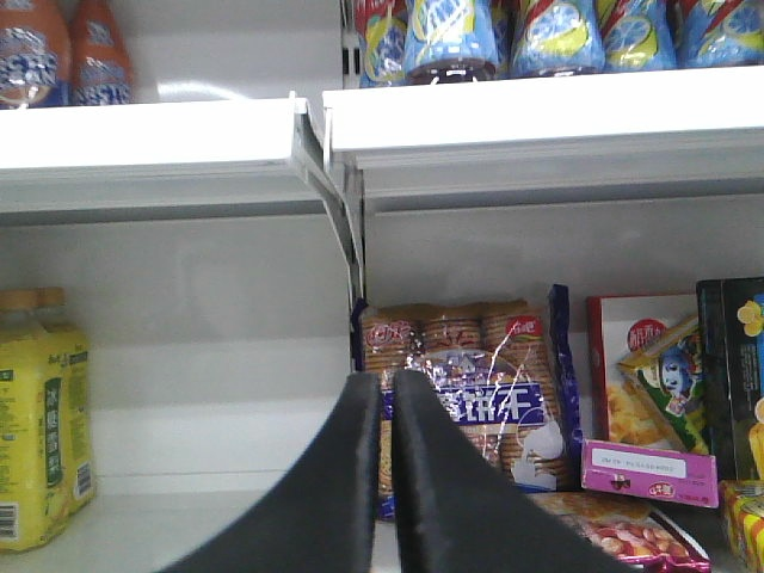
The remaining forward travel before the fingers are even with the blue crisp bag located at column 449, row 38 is 11.2 inches.
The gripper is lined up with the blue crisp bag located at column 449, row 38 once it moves 1.7 inches right and 2.8 inches up.
